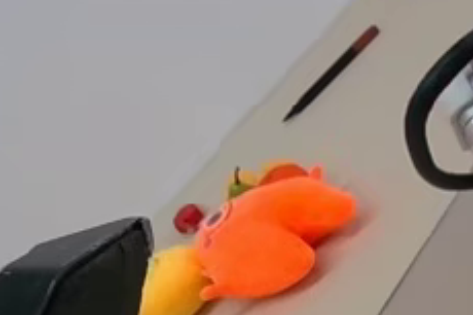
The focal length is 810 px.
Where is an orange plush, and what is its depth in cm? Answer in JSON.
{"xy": [258, 243], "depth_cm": 48.6}
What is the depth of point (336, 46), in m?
0.846
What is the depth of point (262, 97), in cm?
86.0
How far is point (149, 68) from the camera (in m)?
0.791
